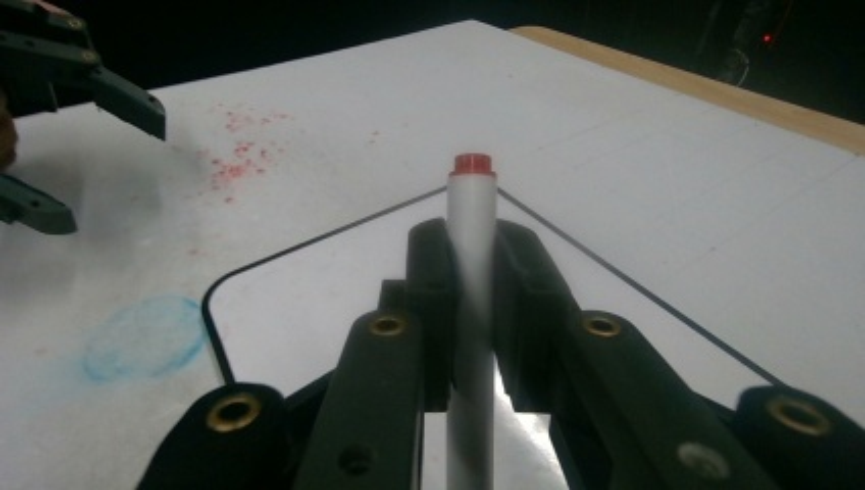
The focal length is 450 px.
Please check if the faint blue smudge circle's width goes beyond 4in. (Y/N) N
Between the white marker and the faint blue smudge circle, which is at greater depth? the faint blue smudge circle
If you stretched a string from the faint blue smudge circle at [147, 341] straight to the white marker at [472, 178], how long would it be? approximately 6.5in
